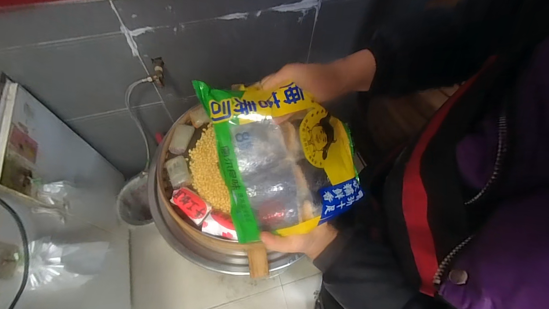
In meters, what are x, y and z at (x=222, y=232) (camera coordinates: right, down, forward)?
(-0.131, 0.197, 0.629)

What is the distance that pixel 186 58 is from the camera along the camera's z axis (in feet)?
2.876

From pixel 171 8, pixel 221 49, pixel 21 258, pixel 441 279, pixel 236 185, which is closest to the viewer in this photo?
pixel 441 279

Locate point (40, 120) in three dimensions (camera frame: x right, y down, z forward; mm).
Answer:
(-761, -109, 809)

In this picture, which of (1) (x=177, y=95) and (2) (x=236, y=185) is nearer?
(2) (x=236, y=185)

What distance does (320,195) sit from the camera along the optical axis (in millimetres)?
332

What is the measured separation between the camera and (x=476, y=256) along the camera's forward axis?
0.508ft

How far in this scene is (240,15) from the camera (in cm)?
80.8

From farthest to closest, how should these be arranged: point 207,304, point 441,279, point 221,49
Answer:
point 207,304
point 221,49
point 441,279

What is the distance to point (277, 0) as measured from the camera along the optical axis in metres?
0.799

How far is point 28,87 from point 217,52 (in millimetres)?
603

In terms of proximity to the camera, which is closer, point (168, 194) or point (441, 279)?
point (441, 279)

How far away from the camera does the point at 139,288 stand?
3.731 ft

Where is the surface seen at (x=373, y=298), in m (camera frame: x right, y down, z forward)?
(0.131, 0.191, 0.331)

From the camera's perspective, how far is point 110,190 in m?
1.151

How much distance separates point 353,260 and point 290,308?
1036 mm

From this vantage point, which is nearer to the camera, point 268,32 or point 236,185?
point 236,185

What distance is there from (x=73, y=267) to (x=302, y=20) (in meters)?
1.051

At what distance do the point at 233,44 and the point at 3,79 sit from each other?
70.3 centimetres

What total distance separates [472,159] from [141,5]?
826 mm

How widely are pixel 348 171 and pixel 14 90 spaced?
0.991 metres

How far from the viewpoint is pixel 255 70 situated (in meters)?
0.993

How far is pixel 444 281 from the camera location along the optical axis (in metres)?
0.164
